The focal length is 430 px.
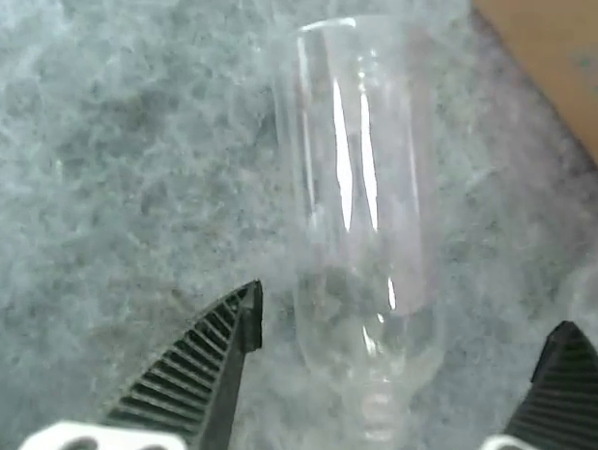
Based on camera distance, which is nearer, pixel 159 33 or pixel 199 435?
pixel 199 435

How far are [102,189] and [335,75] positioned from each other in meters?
0.083

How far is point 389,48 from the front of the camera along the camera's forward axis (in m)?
0.140

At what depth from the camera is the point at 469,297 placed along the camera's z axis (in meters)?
0.145

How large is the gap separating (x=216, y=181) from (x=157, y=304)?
45 millimetres

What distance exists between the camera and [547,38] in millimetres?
123

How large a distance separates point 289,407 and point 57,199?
0.102 metres

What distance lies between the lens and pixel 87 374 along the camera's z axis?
0.145 m

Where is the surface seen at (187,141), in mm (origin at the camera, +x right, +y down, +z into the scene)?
(-36, -27, 143)

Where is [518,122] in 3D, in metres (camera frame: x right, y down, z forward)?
(0.072, -0.034, 0.143)

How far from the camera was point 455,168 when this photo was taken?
143 millimetres

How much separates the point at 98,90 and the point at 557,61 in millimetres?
141

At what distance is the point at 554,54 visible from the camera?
126 millimetres

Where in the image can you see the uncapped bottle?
[358,207]

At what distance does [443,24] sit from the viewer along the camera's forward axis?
142 millimetres

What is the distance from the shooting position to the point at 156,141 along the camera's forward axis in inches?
5.63
